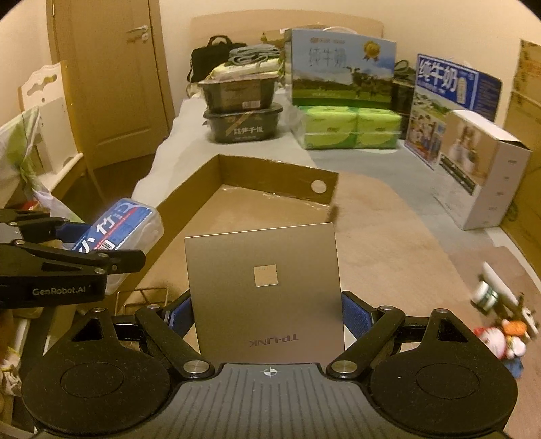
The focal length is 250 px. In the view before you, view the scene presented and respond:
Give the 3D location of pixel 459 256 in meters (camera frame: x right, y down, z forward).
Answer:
(0.301, 0.037, 0.316)

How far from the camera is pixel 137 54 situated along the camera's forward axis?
4.004ft

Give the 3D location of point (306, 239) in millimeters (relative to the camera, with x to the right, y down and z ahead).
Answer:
(19, 3, 130)

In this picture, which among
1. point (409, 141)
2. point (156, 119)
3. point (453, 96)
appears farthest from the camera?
point (156, 119)

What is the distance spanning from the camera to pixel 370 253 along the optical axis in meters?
0.334

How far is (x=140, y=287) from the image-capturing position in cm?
29.3

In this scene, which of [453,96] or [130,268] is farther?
[453,96]

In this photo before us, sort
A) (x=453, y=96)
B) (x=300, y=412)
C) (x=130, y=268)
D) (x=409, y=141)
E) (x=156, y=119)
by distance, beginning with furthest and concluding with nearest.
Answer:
(x=156, y=119)
(x=409, y=141)
(x=453, y=96)
(x=130, y=268)
(x=300, y=412)

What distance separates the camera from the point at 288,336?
121 millimetres

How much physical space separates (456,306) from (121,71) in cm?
204.9

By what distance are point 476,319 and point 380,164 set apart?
0.399 m

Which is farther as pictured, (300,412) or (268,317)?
(268,317)

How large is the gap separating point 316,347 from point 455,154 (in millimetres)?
434

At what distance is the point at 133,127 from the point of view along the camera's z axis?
1585 mm

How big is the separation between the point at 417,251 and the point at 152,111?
1.846m

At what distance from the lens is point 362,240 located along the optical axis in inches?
13.85

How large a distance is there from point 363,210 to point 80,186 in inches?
52.96

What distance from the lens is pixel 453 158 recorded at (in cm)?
35.6

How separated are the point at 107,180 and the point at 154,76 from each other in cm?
82.7

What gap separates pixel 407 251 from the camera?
0.333 m

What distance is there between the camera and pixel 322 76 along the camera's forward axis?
1.681ft

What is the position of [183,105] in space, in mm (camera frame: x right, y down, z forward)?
(-397, -590, 1017)

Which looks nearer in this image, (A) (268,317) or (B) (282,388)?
(B) (282,388)
